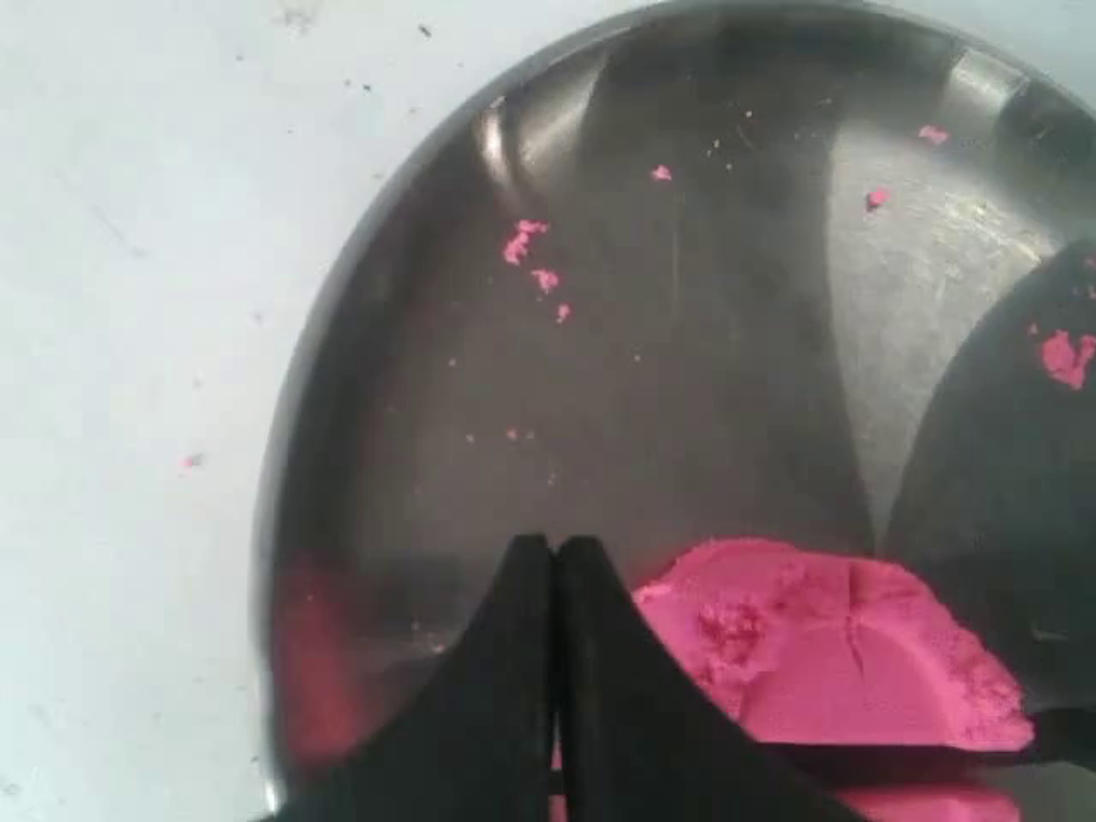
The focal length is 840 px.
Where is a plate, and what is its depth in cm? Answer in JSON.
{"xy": [411, 309], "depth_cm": 17.2}
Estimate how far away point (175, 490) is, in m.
0.159
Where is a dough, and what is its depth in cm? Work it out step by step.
Location: (822, 643)
Edge pixels: (831, 746), (837, 556)
Size in the image = √((837 − 831)² + (746 − 556)²) = 190 px
Actual size ≈ 3.1 cm
Depth = focal length × actual size / size in the image = 840 × 3.1 / 190 = 13.7 cm
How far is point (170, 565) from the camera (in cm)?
15.6
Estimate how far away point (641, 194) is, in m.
0.198
